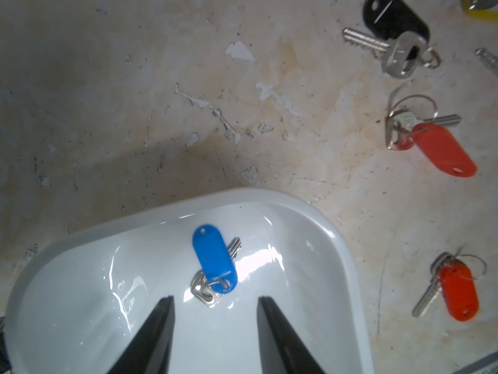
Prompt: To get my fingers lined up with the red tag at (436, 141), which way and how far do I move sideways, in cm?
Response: right by 15.3 centimeters

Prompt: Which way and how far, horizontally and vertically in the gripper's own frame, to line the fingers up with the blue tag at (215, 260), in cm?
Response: left by 0.5 centimeters and down by 2.5 centimeters

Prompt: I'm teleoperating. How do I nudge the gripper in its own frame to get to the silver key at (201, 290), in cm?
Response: left by 1.6 centimeters, down by 4.9 centimeters and forward by 4.8 centimeters

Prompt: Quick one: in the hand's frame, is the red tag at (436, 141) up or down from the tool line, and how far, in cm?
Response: up by 4.8 centimeters

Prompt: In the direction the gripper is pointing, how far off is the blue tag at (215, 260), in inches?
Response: 2.0 inches

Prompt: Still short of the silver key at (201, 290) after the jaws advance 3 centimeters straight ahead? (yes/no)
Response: yes

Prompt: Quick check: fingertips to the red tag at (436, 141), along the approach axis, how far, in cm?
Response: 8.5 centimeters

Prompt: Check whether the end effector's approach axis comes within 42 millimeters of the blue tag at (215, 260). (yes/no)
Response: yes

